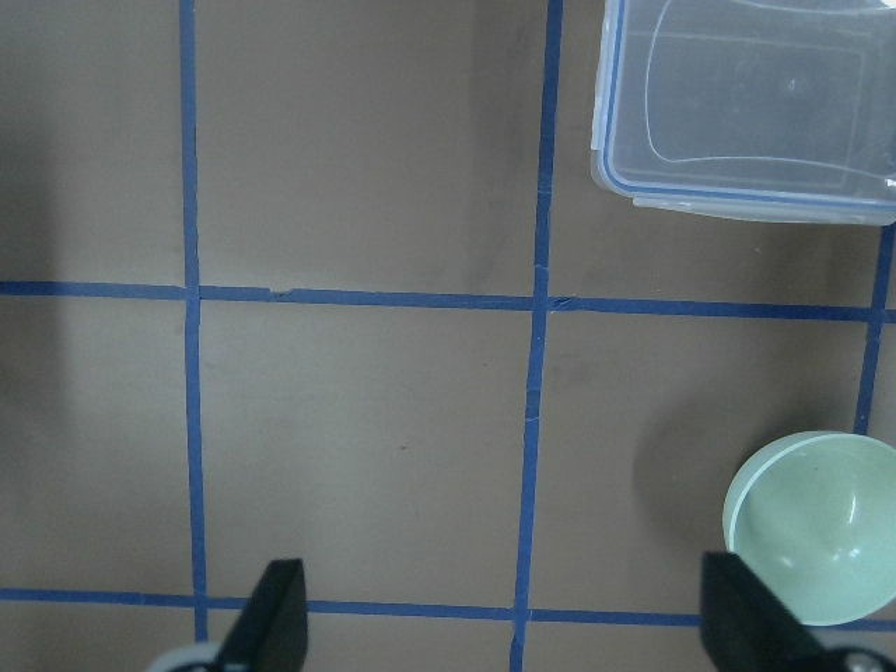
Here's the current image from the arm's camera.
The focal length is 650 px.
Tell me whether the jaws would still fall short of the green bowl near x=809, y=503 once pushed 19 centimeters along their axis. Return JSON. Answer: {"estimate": true}
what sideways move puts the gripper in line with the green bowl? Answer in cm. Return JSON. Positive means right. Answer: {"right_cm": 25.1}
